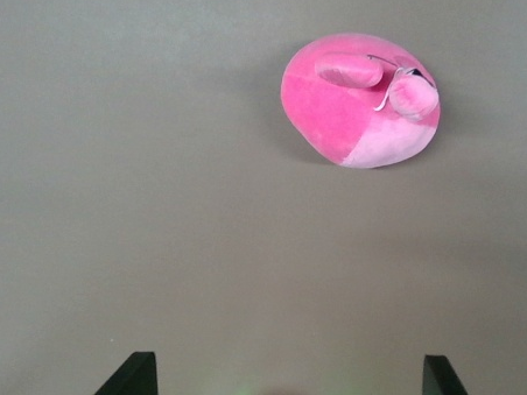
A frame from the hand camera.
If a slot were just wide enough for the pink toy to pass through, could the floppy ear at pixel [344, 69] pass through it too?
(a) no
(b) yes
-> b
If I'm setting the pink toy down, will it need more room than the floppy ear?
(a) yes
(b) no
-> a
